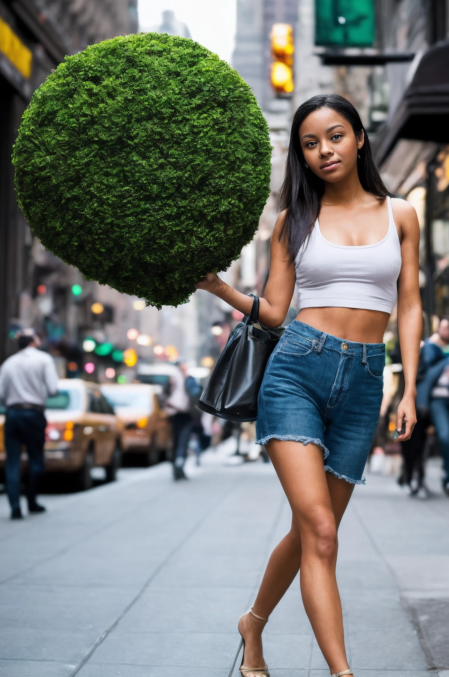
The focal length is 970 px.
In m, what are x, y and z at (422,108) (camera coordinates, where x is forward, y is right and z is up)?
(10.88, 2.21, 2.57)

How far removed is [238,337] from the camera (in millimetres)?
3649

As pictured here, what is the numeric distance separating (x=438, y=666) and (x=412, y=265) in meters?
1.83

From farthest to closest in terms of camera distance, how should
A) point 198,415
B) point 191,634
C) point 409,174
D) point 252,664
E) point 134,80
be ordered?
1. point 409,174
2. point 198,415
3. point 191,634
4. point 252,664
5. point 134,80

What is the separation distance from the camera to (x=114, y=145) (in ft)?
10.4

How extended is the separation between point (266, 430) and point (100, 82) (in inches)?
50.9

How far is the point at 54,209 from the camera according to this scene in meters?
3.25

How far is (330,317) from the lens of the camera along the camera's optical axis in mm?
3398

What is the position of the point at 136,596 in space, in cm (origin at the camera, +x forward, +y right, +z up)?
(570, -52, -152)

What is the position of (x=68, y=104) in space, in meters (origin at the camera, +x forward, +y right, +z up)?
(3.19, -0.51, 0.76)

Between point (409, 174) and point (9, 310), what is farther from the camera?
point (9, 310)

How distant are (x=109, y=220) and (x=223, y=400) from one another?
32.4 inches

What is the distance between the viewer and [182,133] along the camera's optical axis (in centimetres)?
315

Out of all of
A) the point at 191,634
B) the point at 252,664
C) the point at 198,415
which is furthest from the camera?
the point at 198,415

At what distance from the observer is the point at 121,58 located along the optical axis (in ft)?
10.6

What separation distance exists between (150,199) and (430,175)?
16.0m

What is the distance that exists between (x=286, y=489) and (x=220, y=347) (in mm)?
56041

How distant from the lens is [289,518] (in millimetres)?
9694

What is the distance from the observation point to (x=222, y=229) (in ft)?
10.6

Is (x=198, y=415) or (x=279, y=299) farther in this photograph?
(x=198, y=415)

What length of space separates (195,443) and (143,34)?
635 inches

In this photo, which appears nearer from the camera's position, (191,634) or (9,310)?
(191,634)

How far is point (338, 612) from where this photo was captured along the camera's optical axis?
10.5ft
